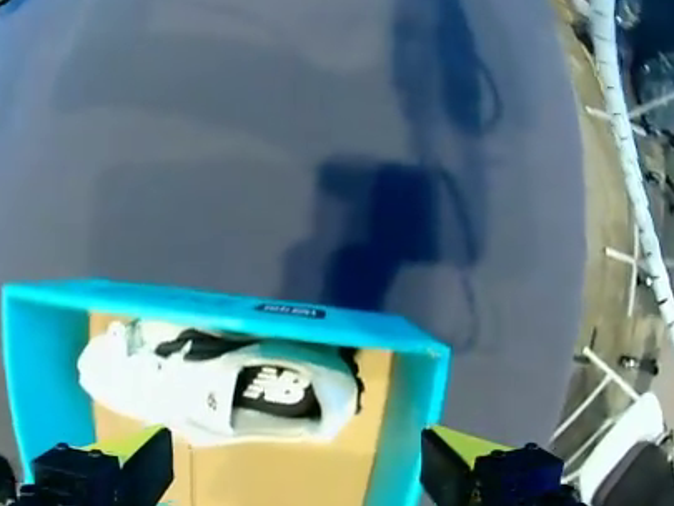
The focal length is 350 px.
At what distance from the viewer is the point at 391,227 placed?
0.355 meters

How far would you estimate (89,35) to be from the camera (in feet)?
1.206

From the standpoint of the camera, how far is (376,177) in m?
0.358

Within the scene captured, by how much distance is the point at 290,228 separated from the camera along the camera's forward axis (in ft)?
1.157

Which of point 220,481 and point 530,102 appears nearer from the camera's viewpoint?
point 220,481

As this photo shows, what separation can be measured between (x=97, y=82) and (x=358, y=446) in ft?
1.881

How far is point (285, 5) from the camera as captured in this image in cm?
37.0

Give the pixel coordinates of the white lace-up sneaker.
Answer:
(217, 381)

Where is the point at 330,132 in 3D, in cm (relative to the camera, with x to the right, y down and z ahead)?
(-0.5, -12.8, 35.9)

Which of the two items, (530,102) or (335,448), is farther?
(530,102)

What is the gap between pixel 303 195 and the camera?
0.355 m

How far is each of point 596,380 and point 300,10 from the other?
159.2 cm

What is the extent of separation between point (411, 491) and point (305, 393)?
128 mm

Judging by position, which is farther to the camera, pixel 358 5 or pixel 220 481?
pixel 358 5

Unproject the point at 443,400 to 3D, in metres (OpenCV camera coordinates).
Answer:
(0.119, 0.155, 0.345)

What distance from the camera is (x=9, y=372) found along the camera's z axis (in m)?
0.203

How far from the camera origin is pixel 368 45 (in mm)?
367

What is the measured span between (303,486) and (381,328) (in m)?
0.235
